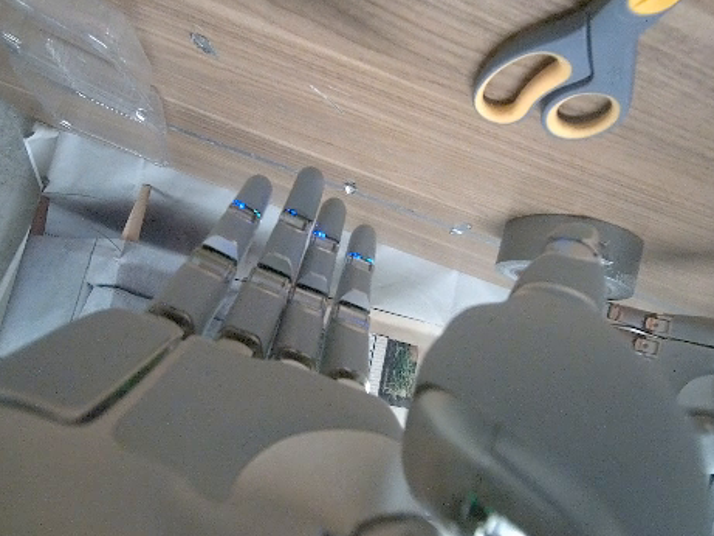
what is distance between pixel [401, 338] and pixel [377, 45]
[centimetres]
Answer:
It's about 59.7 cm.
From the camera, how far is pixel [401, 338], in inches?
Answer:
29.4 in from the camera.
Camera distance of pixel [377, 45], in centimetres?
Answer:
Maybe 22.1 cm.
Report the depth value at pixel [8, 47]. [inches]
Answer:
11.7 in, roughly.
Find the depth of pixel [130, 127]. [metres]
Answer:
About 0.386 m.
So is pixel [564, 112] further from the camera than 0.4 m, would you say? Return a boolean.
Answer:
false
